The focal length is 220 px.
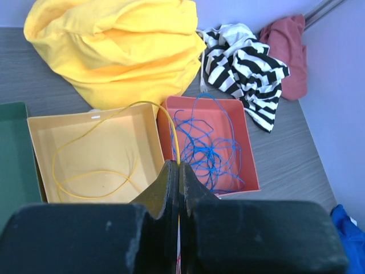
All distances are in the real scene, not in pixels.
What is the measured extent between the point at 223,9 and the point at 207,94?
0.208 m

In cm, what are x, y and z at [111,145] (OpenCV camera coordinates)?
(-12.9, 1.4, 40.4)

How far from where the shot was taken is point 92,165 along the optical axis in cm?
38.4

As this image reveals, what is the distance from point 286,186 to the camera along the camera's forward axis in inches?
22.28

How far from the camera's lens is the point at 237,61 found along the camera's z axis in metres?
0.523

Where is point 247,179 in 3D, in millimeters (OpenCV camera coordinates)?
(137, 88, 478)

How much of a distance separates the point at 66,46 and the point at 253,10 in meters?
0.448

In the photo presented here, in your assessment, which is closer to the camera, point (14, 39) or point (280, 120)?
point (14, 39)

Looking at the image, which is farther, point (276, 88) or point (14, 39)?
point (276, 88)

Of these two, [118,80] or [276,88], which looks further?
[276,88]

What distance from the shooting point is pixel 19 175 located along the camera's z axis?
34.1 cm

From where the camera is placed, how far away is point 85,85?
0.391 metres

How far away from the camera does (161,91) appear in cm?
44.2

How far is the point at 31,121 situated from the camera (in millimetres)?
311

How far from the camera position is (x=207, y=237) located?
0.102ft

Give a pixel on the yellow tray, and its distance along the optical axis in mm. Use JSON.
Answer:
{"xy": [36, 148], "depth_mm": 308}

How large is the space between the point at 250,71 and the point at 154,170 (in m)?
0.313

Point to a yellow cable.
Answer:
(129, 105)

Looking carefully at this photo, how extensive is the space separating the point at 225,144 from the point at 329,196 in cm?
36.5
